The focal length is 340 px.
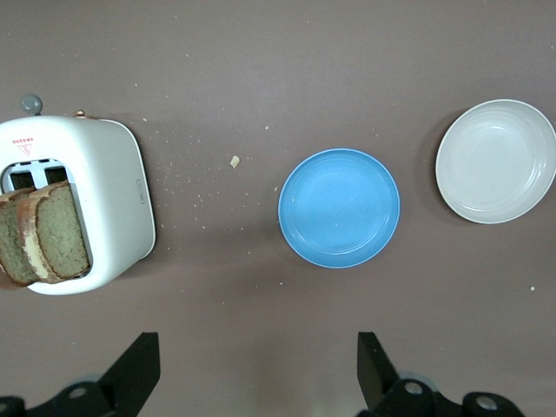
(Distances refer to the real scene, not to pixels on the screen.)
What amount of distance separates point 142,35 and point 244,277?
0.422 metres

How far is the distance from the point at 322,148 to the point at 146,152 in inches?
11.35

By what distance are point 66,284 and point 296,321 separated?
0.370 metres

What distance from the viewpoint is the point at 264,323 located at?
0.610 m

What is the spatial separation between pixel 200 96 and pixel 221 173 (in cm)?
12.5

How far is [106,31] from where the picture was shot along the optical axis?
512mm

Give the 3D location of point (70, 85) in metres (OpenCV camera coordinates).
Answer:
(-0.331, -0.200, 0.526)

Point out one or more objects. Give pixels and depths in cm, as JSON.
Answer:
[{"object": "bread", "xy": [47, 234], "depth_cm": 35.6}, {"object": "blue plate", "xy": [338, 206], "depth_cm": 56.5}, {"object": "toaster", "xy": [118, 195], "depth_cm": 44.7}, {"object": "beige plate", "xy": [496, 161], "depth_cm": 53.8}]

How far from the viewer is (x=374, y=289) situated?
60.0 centimetres

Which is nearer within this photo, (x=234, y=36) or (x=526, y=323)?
(x=234, y=36)

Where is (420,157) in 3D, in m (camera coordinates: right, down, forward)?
(0.232, -0.090, 0.554)

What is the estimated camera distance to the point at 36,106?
40.0cm

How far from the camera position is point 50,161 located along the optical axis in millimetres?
397

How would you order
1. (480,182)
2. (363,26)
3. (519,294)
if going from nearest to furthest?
(363,26)
(480,182)
(519,294)

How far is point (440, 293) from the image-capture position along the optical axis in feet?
1.975

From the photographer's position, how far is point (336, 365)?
62.8 centimetres

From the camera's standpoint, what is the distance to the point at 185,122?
540 mm

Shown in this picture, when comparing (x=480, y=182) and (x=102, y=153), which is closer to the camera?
(x=102, y=153)
